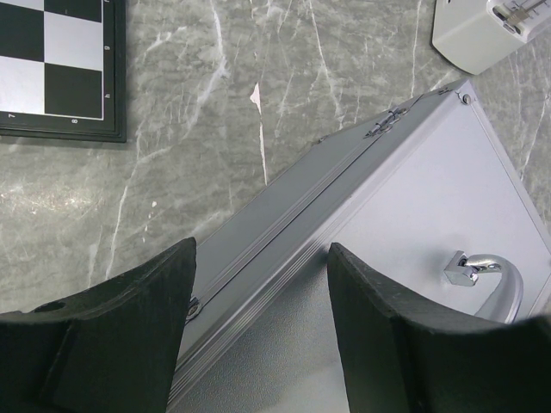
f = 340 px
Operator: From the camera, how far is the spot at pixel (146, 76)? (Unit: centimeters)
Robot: approximately 27.4 cm
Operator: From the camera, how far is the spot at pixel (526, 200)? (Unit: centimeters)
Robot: approximately 22.2 cm
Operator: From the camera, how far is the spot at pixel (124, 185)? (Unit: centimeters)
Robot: approximately 26.3 cm
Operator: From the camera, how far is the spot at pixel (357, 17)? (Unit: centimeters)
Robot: approximately 37.5 cm
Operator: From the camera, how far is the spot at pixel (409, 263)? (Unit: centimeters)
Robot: approximately 17.6 cm
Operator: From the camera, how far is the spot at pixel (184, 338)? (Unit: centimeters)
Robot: approximately 13.7 cm
